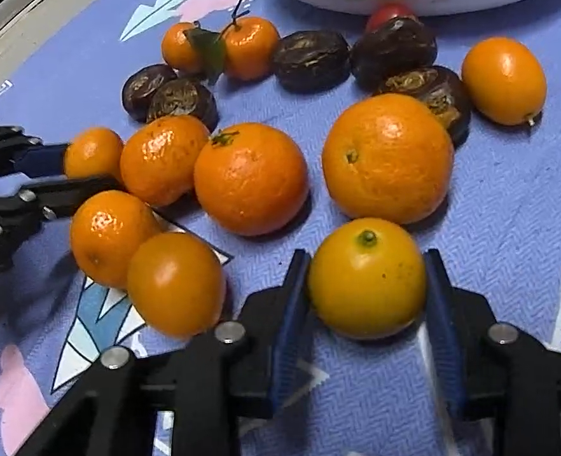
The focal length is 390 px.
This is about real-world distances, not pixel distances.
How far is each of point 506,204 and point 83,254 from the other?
0.550 feet

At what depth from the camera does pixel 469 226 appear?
0.127 meters

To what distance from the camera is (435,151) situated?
0.112 m

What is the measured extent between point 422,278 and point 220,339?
0.056 m

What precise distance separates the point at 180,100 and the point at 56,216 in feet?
0.289

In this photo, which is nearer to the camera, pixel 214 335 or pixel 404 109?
pixel 214 335

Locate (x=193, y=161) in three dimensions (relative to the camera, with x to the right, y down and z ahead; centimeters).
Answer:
(-3.8, -2.7, 16.3)

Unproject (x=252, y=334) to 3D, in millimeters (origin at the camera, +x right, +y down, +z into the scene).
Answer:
(-7, 24, 87)

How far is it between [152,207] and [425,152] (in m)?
0.133

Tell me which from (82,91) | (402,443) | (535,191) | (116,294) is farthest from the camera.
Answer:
(82,91)

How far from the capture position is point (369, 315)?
0.099m

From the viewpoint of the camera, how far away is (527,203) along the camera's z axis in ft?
0.400

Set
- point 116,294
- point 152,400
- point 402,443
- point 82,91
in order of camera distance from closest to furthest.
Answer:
point 152,400 → point 402,443 → point 116,294 → point 82,91

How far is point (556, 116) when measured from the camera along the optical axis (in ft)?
0.439

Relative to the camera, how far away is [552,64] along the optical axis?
149 millimetres

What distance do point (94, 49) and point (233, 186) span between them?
0.337 m

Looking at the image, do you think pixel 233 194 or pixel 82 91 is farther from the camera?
pixel 82 91

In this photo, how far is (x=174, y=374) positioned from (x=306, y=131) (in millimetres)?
133

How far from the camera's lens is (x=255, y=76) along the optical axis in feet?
0.694

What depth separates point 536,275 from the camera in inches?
4.26

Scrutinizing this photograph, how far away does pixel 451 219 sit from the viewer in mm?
132

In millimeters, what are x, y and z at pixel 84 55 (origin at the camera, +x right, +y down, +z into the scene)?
(-224, -172, 360)

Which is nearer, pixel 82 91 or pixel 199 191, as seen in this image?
pixel 199 191
